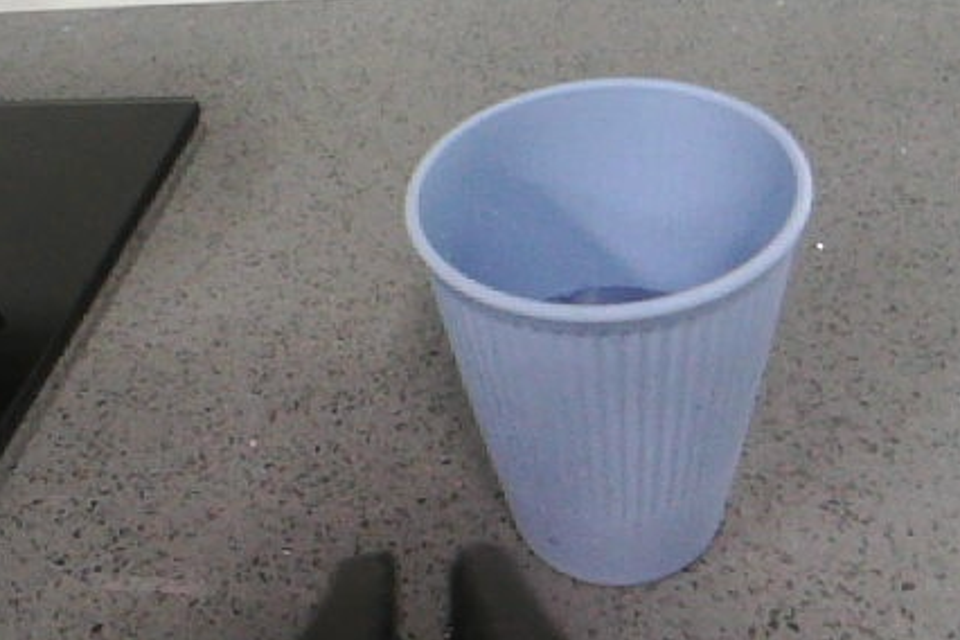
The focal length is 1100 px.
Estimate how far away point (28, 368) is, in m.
0.368
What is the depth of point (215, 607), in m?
0.296
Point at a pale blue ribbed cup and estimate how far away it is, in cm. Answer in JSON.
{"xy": [623, 185], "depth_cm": 26.6}
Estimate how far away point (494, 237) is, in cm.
27.2
